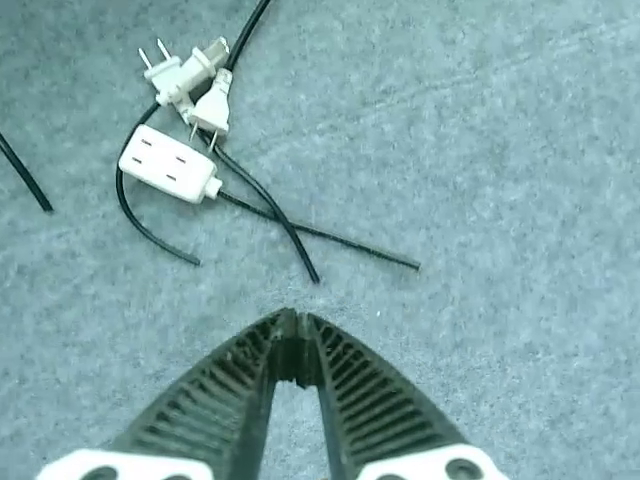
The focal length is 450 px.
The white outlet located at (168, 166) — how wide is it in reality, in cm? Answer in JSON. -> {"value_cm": 3.0}
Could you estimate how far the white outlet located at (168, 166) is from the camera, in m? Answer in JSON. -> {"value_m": 0.262}
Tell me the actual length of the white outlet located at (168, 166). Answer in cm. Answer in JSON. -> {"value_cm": 5.7}
